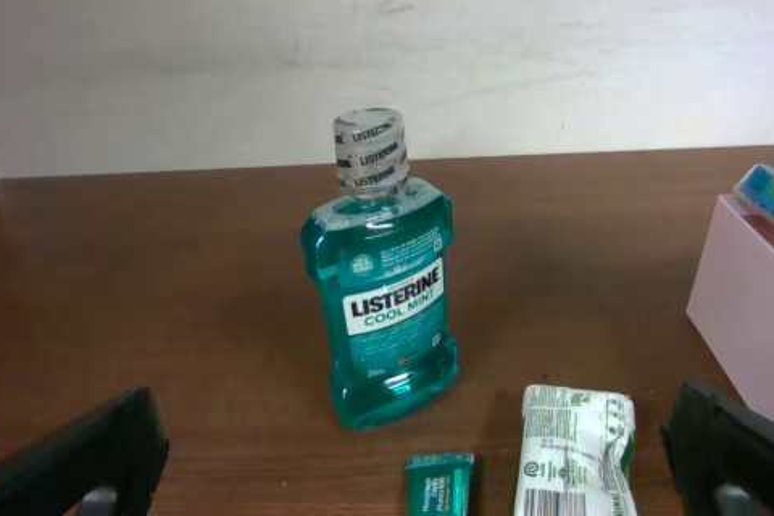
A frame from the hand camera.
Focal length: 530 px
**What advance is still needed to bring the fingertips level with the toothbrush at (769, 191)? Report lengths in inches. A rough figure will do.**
8

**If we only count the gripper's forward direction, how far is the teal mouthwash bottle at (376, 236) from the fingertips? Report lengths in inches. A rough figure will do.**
6

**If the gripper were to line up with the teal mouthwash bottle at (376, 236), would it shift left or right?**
left

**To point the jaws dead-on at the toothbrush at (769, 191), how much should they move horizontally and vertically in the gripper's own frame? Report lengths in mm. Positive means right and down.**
203, 41

